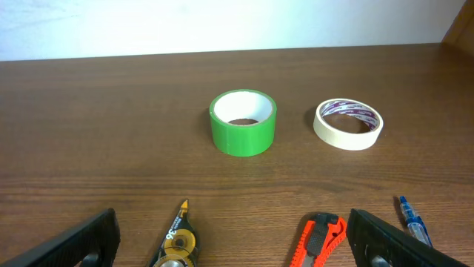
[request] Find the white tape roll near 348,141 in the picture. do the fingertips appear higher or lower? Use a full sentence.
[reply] The fingertips are lower in the picture.
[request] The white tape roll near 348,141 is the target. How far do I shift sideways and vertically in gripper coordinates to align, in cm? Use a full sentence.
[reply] In the gripper's frame, pointing the fingers straight at the white tape roll near 348,141 calls for a shift of 14.9 cm to the right and 7.1 cm down.
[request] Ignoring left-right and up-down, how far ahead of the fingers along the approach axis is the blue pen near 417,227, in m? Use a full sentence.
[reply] The fingertips would draw level with the blue pen near 417,227 after a forward move of 0.103 m.
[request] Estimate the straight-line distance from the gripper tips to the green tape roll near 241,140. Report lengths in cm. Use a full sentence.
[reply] The green tape roll near 241,140 sits 21.0 cm from the gripper's fingertips.
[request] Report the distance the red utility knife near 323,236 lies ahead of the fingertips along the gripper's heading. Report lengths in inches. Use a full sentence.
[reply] Projected onto the approach axis, the distance from the fingertips to the red utility knife near 323,236 comes to 3.7 in.
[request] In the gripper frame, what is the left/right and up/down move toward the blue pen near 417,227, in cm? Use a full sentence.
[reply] The alignment correction needed for the blue pen near 417,227 in the tool frame is 17.8 cm to the right and 11.0 cm down.
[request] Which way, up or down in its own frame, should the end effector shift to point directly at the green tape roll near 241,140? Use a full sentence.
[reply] In the gripper's own frame, the vertical direction toward the green tape roll near 241,140 is down.
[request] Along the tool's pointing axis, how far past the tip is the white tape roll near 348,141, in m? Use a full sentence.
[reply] The fingertips would draw level with the white tape roll near 348,141 after a forward move of 0.214 m.
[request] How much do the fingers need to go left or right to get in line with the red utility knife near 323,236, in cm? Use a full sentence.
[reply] With respect to the gripper tips, the lateral displacement of the red utility knife near 323,236 is 8.3 cm to the right.
